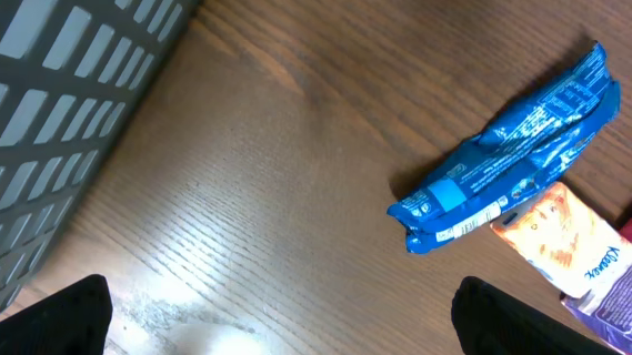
What's the approach-axis offset to the blue packet at (514, 158) from the fingertips (millimeters)? A rough figure will do. Format: JSON
Answer: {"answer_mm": 163}
What movement along the gripper's own three axes takes its tips to the grey basket at (48, 40) (millimeters)? A rough figure will do. Format: JSON Count right and down and forward as positive.
Answer: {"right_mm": -85, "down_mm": -57, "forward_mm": 69}
Is the blue packet at (514, 158) to your left, gripper-wise? Format: JSON
Answer: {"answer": false}
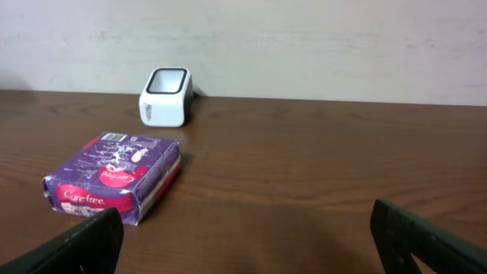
What's the approach-axis offset to the barcode at (116, 137) from the fingertips (millimeters)? A rough figure will do. Format: JSON
Answer: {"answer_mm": 244}
Is the barcode at (116, 137) to your left, gripper-wise? Format: JSON
Answer: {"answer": true}
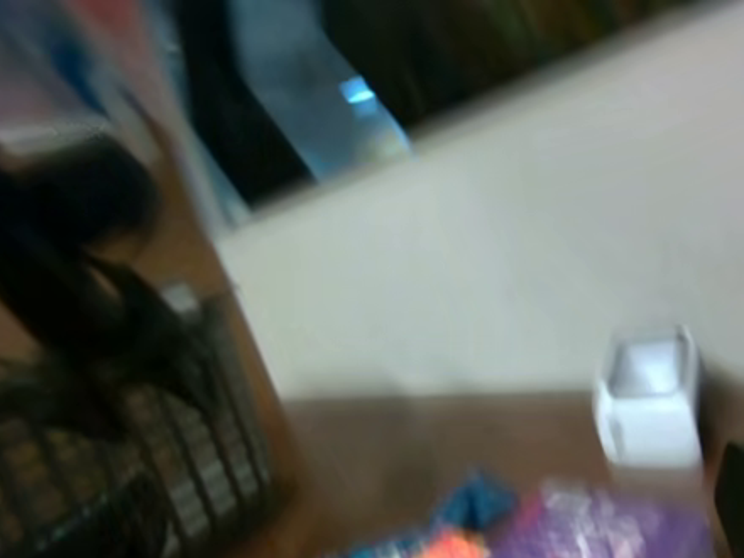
What's the approach-axis offset to the purple pack at (596, 550) from the fingertips (millimeters)? A rough figure will do. Format: JSON
Answer: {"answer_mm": 173}
Is the purple pack at (596, 550) to your left, gripper-wise? Format: JSON
Answer: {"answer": false}
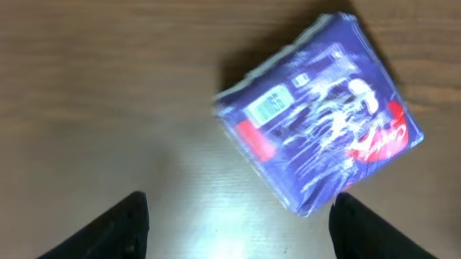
What's the approach-axis offset to the purple snack packet at (316, 119) from the fingertips (millimeters)? A rough figure will do. Format: JSON
Answer: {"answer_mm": 145}
Is the purple snack packet at (316, 119) to your left, gripper-wise? Format: JSON
Answer: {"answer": false}
